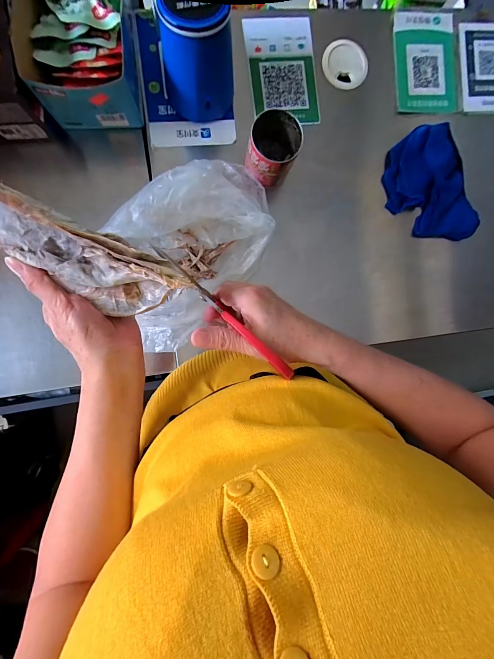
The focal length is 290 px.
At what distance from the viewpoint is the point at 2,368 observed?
1.267 ft

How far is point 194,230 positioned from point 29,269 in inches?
8.28

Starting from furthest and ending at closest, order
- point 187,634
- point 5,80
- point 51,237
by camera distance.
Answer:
1. point 5,80
2. point 51,237
3. point 187,634

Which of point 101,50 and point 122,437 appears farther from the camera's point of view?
point 101,50

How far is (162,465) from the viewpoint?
0.797ft

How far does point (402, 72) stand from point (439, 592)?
622mm

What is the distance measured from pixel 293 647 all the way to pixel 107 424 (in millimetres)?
209

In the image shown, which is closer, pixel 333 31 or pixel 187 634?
pixel 187 634

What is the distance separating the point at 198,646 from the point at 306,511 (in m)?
0.065

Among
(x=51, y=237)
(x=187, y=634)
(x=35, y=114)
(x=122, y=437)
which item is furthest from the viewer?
(x=35, y=114)

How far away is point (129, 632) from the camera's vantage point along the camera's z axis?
0.119m

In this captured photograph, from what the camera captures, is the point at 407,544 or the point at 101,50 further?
the point at 101,50

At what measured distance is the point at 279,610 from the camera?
115 mm

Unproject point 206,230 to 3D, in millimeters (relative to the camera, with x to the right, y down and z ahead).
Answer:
(-56, -137, 404)

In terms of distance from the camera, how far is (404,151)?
43.6 cm

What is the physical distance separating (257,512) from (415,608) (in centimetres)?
7.2

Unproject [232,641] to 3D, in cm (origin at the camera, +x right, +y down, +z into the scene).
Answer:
(-0.6, 12.2, 11.5)

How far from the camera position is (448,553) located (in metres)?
0.126

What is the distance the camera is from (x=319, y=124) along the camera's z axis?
43.4 centimetres

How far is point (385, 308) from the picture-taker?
2.096m

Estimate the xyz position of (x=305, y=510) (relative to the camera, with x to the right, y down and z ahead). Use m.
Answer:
(0.028, 0.086, 0.138)

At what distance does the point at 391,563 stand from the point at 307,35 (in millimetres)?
608

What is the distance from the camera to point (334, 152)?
44.2 centimetres
